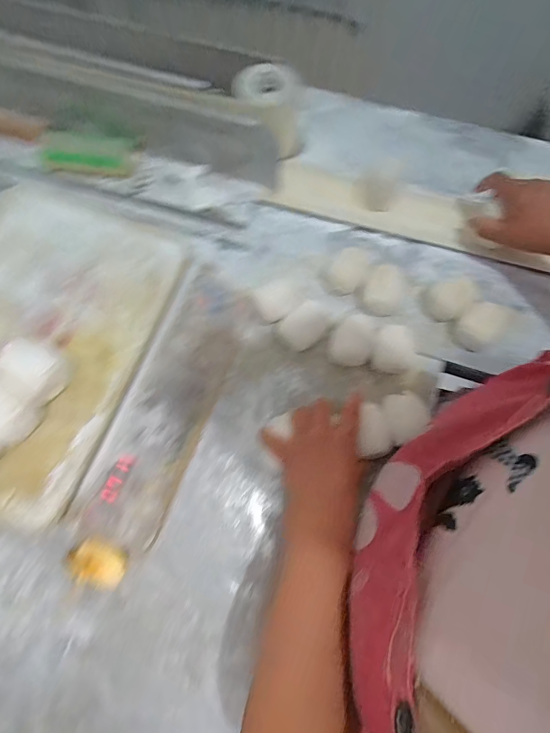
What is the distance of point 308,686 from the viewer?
11.08 inches

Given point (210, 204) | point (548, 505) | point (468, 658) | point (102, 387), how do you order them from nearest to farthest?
1. point (468, 658)
2. point (548, 505)
3. point (102, 387)
4. point (210, 204)

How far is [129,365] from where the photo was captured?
1.355ft

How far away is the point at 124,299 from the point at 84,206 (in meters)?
0.122

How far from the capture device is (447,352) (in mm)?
509

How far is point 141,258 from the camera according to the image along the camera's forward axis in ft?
1.404

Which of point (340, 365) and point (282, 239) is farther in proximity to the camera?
point (282, 239)

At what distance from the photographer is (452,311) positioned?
0.513 metres

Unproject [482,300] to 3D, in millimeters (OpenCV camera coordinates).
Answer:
(276, -88, 520)

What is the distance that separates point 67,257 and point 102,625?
1.330 ft

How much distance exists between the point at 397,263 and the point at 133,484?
43.7 cm

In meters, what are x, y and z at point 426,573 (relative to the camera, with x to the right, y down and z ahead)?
(0.101, 0.137, 0.260)

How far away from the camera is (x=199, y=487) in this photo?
1.507 feet

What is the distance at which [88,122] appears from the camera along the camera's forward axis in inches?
21.78

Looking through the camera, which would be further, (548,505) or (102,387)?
(102,387)

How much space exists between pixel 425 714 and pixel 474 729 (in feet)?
0.086

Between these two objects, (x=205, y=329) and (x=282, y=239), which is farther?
(x=282, y=239)

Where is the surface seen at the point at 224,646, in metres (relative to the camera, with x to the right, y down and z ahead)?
(-0.055, 0.304, 0.426)

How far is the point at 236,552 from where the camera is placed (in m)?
0.450

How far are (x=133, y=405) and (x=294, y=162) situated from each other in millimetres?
401

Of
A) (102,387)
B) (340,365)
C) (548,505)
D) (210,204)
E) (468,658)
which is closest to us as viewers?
(468,658)

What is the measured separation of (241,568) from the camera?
1.461 ft

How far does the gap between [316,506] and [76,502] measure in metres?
0.237
